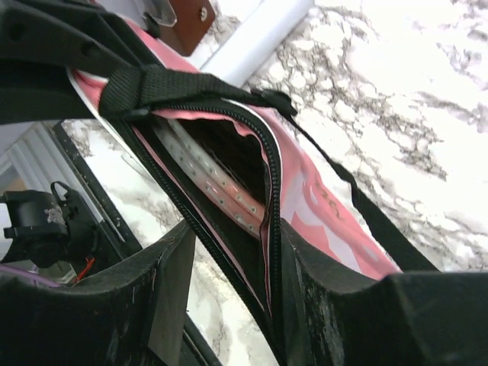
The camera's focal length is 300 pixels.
Question: Robot, how far forward along the gripper's pointing direction is the black strap at [136, 91] from your fingertips (millimeters)? No need to be exact.
Answer: 34 millimetres

Question: How far must the jaws travel forward to reach the level of the white tube at [255, 41] (millimeters)? No need to be exact.
Answer: 386 millimetres

